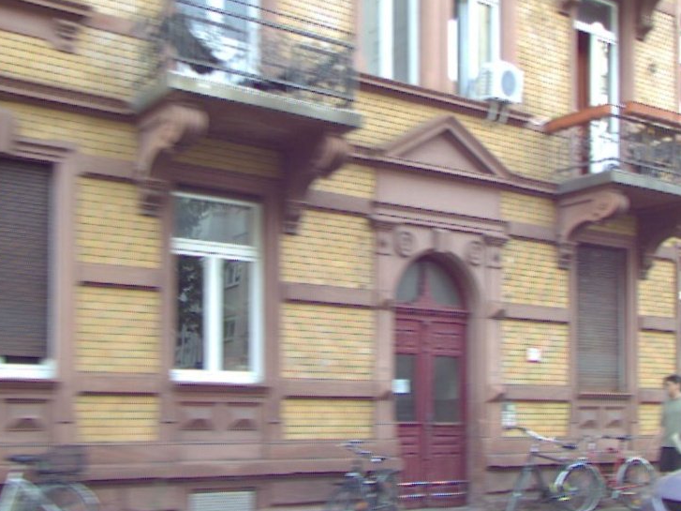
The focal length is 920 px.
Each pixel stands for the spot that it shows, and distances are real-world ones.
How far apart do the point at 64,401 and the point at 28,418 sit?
0.39 metres

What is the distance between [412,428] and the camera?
12096 millimetres

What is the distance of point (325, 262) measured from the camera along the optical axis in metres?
11.1

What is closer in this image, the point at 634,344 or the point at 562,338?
the point at 562,338

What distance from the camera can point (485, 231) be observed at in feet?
41.6

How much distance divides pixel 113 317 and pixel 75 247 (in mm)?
781

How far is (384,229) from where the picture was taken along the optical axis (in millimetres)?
11732

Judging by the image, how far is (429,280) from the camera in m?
13.4

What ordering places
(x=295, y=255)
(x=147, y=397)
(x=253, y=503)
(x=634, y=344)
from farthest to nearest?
1. (x=634, y=344)
2. (x=295, y=255)
3. (x=253, y=503)
4. (x=147, y=397)

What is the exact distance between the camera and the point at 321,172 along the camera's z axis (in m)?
10.5

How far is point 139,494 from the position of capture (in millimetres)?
9152

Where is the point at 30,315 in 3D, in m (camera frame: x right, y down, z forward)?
(-3.10, 0.56, 8.95)

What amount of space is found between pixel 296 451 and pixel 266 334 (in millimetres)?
1346

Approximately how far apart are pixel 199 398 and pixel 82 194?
7.99 ft

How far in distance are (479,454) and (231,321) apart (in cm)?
392

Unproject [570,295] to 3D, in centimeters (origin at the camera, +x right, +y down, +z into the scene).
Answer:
(332, 60, 1402)

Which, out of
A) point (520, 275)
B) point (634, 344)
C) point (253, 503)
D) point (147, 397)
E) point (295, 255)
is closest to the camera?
point (147, 397)

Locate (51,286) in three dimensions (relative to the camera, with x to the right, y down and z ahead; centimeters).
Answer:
(-290, 28, 902)

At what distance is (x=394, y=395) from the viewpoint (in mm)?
13783

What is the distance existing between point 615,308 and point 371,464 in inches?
222

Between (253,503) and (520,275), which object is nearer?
(253,503)

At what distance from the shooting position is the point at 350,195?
11.4 metres

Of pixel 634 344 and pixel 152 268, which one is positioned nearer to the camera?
pixel 152 268
